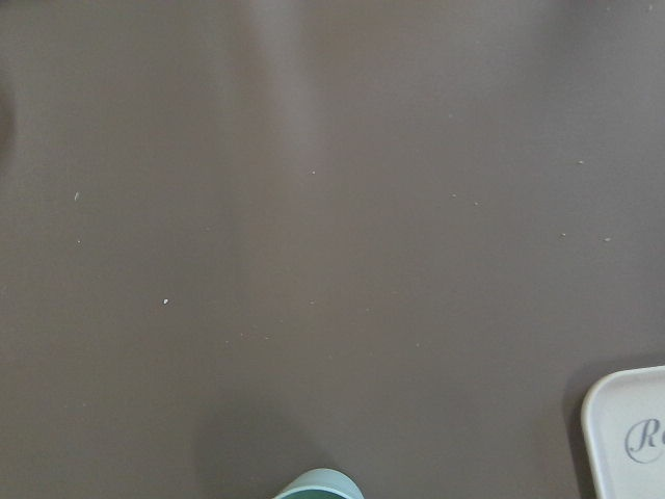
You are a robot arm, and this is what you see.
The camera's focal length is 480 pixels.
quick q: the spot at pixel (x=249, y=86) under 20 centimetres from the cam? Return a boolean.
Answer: False
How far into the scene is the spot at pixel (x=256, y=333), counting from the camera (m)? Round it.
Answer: 0.36 metres.
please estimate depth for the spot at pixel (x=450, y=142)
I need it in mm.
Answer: 375 millimetres.
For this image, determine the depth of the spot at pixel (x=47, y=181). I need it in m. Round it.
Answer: 0.39 metres.
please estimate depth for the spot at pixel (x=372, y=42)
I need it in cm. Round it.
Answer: 39 centimetres.
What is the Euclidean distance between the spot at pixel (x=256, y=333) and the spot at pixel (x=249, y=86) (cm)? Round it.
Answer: 20 centimetres.
